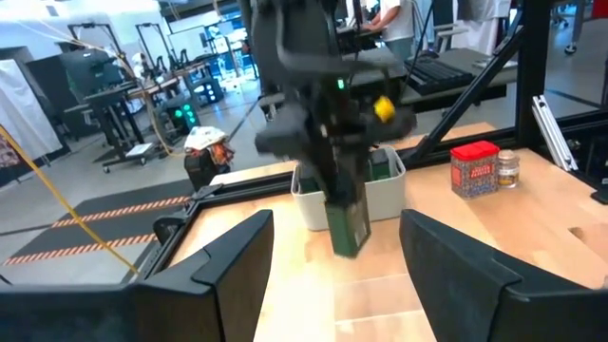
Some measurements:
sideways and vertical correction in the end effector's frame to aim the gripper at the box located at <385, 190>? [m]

Move the gripper 0.114 m to the right and 0.137 m down.

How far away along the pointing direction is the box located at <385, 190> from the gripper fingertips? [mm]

357 mm or so.

